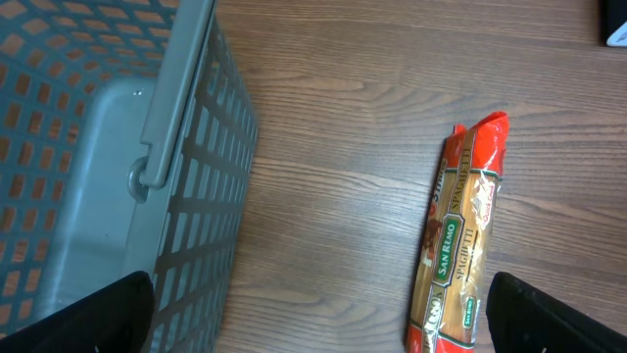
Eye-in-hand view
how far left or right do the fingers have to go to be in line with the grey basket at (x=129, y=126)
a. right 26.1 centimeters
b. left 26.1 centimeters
b
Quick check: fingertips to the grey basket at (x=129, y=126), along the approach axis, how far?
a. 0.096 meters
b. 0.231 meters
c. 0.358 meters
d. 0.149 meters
c
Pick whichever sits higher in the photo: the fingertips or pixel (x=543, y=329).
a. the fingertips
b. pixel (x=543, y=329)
a
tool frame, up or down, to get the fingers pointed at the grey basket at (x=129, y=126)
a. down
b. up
a
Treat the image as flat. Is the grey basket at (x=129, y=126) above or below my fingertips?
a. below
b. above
b
